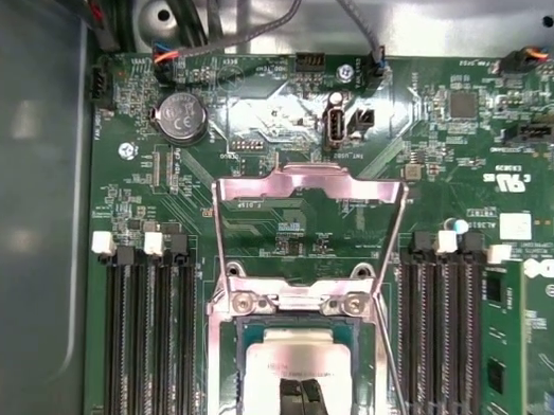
Going straight from point (x=15, y=203) to the cpu cover @ (x=306, y=180) covers 9.4 centimeters.
The distance between the lens and point (x=67, y=216) is 16.8 centimeters.
From the viewpoint of this photo, the cpu cover @ (x=306, y=180) is 12.5 centimeters away.
